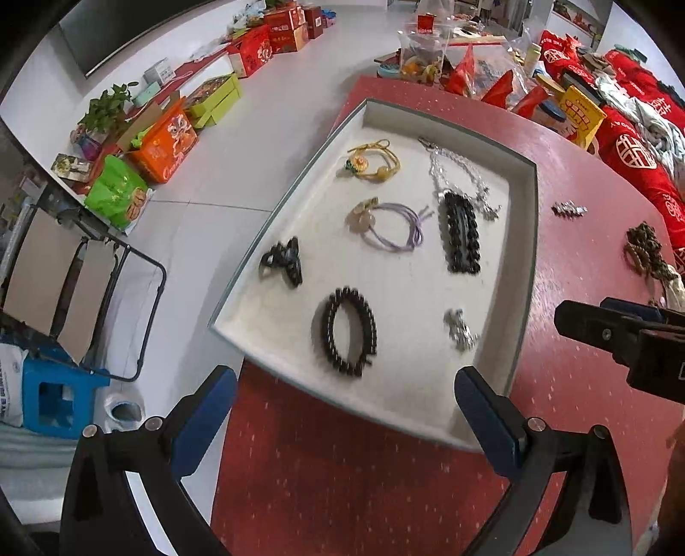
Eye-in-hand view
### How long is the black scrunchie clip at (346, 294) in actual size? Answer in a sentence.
I make the black scrunchie clip at (346, 294) about 6.5 cm.

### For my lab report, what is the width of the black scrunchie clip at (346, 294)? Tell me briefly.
Somewhere near 3.9 cm.

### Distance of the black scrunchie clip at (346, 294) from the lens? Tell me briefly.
Close to 19.5 cm.

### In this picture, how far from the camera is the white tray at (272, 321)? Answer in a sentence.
I'd estimate 19.9 cm.

